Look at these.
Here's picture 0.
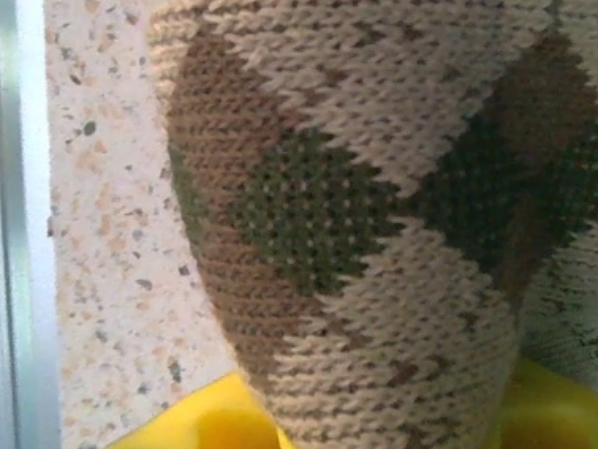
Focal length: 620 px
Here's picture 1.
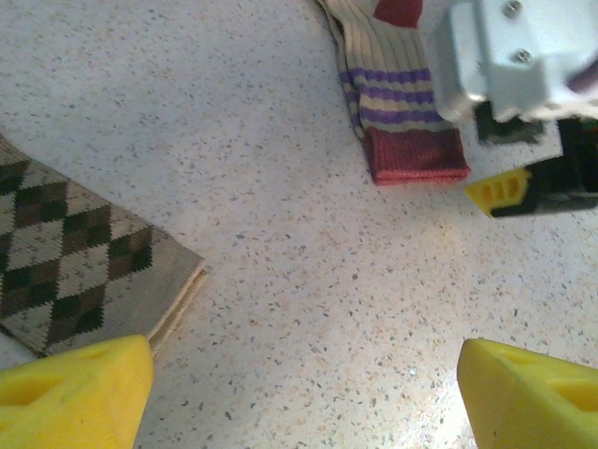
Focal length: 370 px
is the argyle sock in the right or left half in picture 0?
Right

